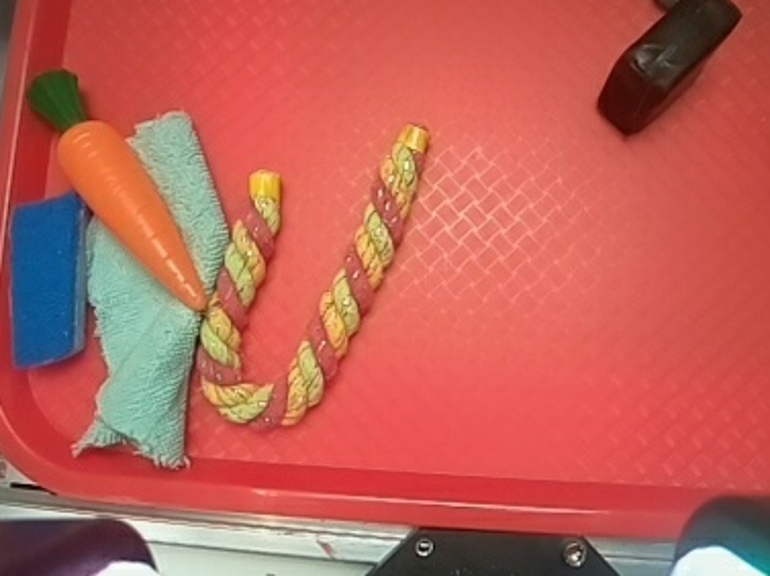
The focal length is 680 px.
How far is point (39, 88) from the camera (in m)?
0.28
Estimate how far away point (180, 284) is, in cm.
26.4
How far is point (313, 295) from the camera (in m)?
0.28
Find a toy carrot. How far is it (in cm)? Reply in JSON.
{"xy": [121, 193], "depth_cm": 26.6}
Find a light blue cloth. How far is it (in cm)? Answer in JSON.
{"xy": [156, 299], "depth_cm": 26.9}
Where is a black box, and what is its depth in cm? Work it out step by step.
Pixel: (668, 60)
Endpoints: (643, 35), (689, 81)
Size in pixels = √((689 - 643)² + (81 - 35)²) = 65 px
True size ≈ 2.4 cm
Depth = focal length · true size / size in pixels = 680 · 2.4 / 65 = 25.1 cm
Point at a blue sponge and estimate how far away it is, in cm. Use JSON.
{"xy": [43, 278], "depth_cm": 27.1}
